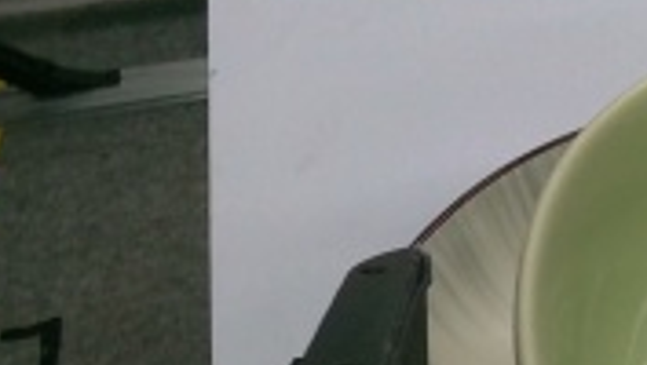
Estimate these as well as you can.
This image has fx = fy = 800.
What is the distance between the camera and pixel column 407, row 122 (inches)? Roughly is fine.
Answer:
about 9 inches
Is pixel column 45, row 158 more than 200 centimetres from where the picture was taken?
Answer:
no
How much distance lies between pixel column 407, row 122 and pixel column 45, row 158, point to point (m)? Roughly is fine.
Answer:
about 1.07 metres
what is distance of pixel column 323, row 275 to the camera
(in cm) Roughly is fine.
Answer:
about 20 centimetres
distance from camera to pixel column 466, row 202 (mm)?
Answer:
about 166 millimetres
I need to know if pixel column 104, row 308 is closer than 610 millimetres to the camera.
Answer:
no
